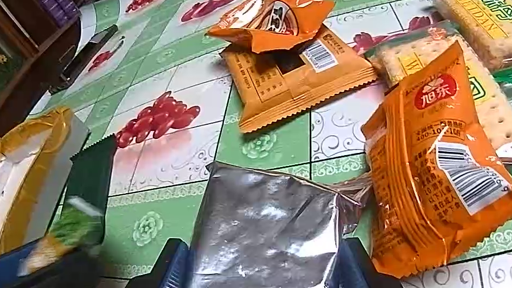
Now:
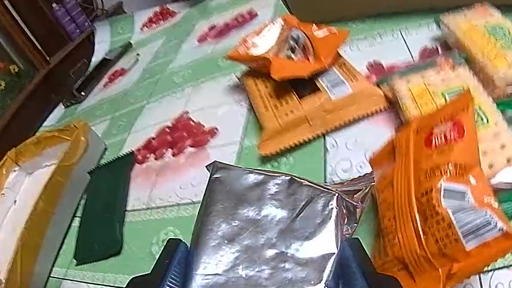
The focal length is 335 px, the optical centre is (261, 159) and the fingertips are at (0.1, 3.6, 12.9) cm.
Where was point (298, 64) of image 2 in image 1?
[280, 37]
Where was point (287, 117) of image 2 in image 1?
[270, 93]
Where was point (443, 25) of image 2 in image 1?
out of view
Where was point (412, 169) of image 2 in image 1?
[404, 132]
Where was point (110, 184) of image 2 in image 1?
[92, 170]
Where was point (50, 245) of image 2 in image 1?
[33, 235]
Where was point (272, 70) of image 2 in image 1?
[253, 43]
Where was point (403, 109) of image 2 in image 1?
[393, 80]
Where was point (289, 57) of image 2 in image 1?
[272, 30]
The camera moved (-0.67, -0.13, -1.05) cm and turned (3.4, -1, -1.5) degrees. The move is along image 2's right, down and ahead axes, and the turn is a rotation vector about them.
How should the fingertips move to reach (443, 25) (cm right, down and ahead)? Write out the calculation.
In image 1: out of view, so can't triangulate
Estimated depth ≈ 19.2 cm
Right of the camera ≈ 12.6 cm
Down from the camera ≈ -9.2 cm
Offset = (right, down, depth) - fingertips = (12.6, -9.2, 19.2) - (0.1, 3.6, 12.9) = (12.5, -12.8, 6.3) cm
If I closed now, would that point be between the fingertips? no
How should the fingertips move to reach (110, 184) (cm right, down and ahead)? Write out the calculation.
In image 1: (92, 170)
Lens distortion: too large to triangulate
Estimated depth ≈ 24.7 cm
Right of the camera ≈ -12.0 cm
Down from the camera ≈ 2.0 cm
Offset = (right, down, depth) - fingertips = (-12.0, 2.0, 24.7) - (0.1, 3.6, 12.9) = (-12.1, -1.6, 11.8) cm
If I closed now, would that point be between the fingertips? no
